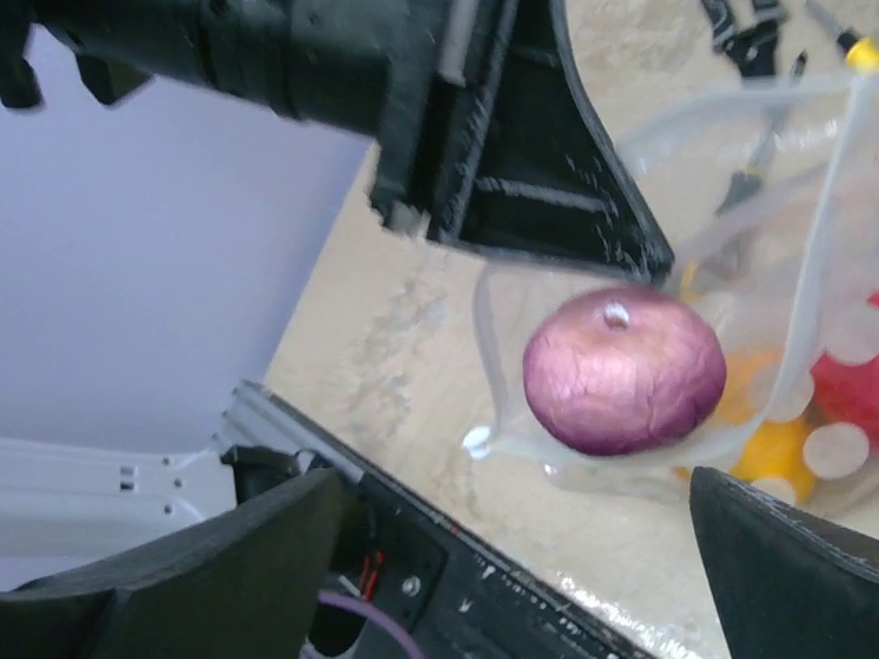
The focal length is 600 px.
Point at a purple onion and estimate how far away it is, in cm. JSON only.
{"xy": [621, 361], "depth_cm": 20.7}
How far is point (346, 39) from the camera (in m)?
0.166
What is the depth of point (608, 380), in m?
0.206
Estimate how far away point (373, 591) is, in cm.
49.4
